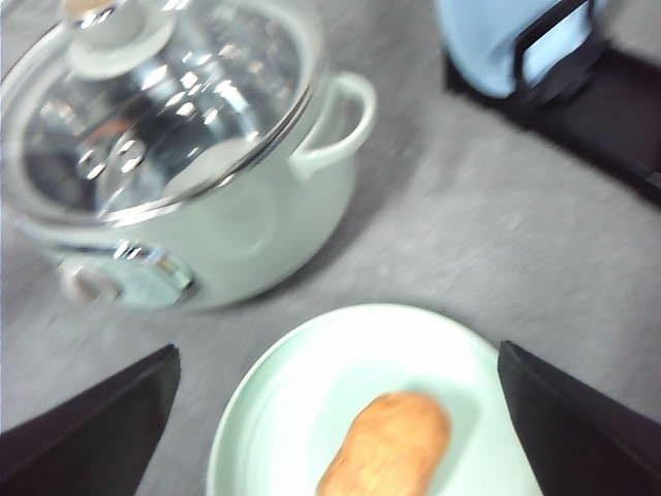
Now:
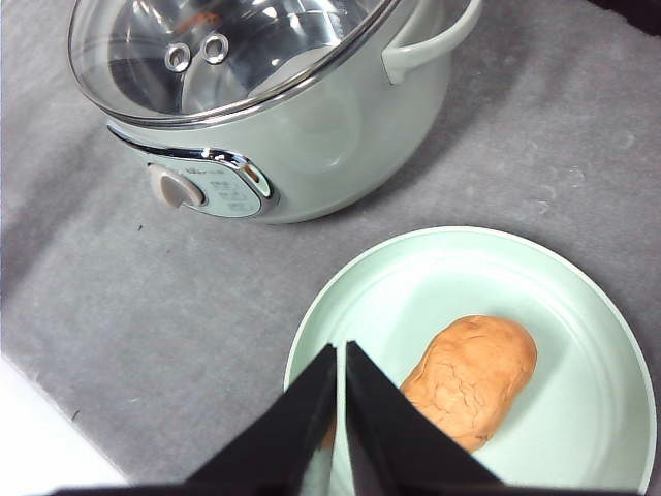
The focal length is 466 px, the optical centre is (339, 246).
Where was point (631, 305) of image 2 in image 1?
hidden
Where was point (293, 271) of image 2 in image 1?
[217, 357]
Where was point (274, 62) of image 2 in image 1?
[191, 153]
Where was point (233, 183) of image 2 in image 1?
[150, 276]
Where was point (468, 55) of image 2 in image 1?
[374, 147]
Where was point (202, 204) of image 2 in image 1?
[118, 297]
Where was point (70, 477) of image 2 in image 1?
out of view
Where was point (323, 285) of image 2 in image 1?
[248, 370]
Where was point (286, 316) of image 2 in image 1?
[210, 406]
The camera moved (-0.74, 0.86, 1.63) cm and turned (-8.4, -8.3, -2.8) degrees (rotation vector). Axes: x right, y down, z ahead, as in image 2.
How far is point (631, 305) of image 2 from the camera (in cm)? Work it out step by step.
In image 1: hidden, so can't triangulate
Estimated depth ≈ 27.7 cm
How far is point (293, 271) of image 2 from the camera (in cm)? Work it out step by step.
In image 1: (217, 357)
Lens distortion: small
With the camera's turn undone = (217, 357) rotated by (8.4, 8.3, 2.8) degrees = (286, 281)
Shift in y = 281 − 271 = 10 px
Pixels from centre = 281 − 246 = 35 px
Depth = (focal length × move down − pixels from centre × move ahead) / shift = (466 × 0.86 − 35 × 1.63) / 10 = (400.76 − 57.05) / 10 = 343.71 / 10 = 34.4 cm
